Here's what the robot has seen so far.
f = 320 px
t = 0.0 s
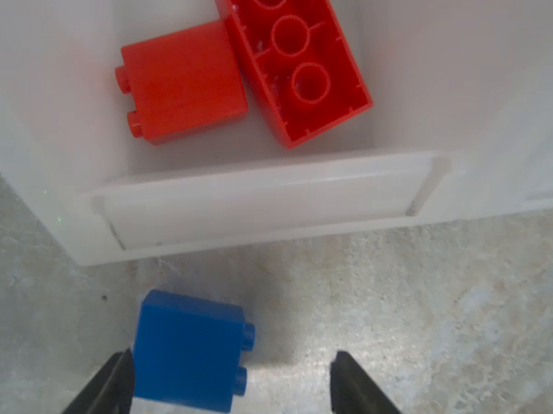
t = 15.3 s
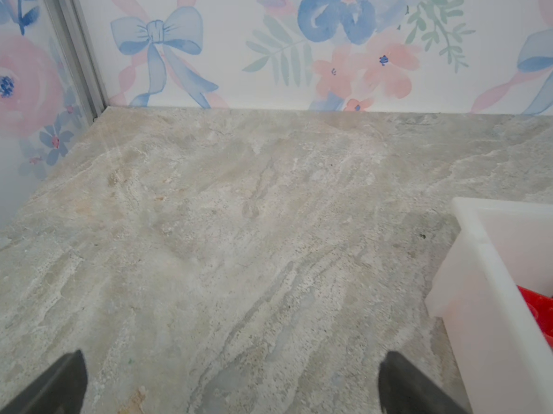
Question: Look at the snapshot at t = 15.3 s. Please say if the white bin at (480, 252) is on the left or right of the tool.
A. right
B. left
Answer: A.

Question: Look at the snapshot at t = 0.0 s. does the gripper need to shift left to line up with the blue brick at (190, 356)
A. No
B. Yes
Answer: B.

